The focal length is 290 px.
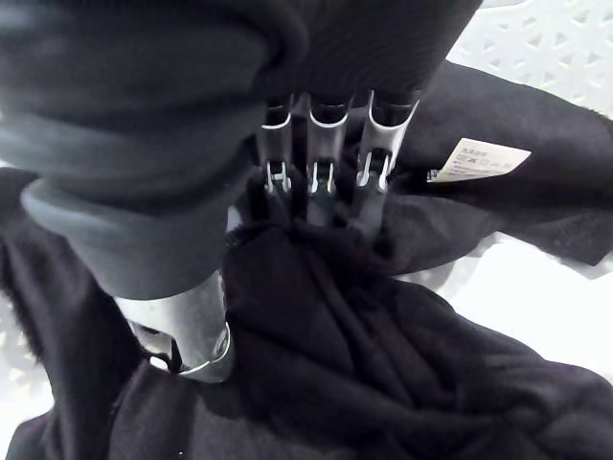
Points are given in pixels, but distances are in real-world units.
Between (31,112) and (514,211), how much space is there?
19.4 centimetres

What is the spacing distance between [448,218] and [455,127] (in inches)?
1.70

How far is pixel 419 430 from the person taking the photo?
4.61 inches

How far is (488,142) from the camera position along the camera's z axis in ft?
0.432

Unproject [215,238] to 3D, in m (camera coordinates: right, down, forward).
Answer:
(-0.019, -0.001, 0.069)

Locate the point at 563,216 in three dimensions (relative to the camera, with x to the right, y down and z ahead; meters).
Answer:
(0.145, -0.013, 0.157)

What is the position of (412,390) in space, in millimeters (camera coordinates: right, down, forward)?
(49, 64, 123)

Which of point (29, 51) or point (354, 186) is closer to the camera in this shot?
point (29, 51)

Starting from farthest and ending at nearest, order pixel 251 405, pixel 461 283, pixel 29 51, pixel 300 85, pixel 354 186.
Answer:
1. pixel 461 283
2. pixel 354 186
3. pixel 251 405
4. pixel 300 85
5. pixel 29 51

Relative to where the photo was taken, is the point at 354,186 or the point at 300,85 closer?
the point at 300,85

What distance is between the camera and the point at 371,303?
0.445 ft

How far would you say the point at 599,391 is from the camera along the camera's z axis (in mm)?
112

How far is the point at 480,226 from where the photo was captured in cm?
15.4

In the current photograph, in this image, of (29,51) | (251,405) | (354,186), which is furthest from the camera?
(354,186)

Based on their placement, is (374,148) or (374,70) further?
(374,148)

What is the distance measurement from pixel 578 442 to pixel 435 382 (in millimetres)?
53

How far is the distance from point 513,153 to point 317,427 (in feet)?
0.481

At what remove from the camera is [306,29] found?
0.155 ft

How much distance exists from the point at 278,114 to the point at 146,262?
0.073 m

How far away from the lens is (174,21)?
37 millimetres

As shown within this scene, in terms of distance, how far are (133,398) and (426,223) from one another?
0.143 meters

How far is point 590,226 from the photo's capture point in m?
0.153

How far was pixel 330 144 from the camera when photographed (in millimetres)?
115
